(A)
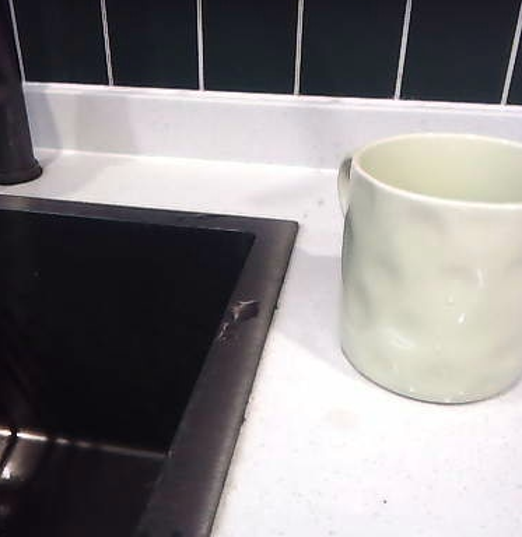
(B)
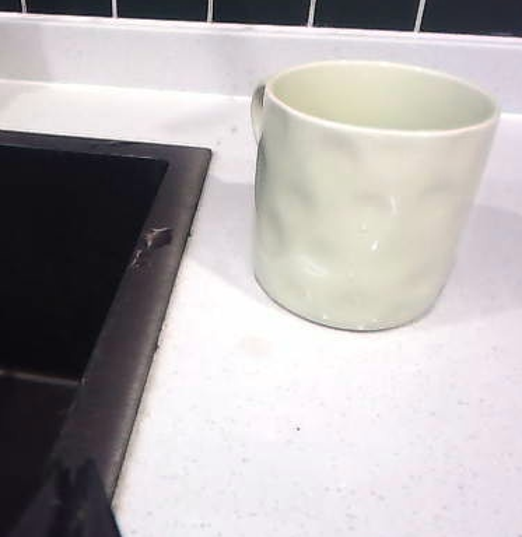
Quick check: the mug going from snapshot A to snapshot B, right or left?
left
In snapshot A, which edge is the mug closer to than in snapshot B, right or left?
right
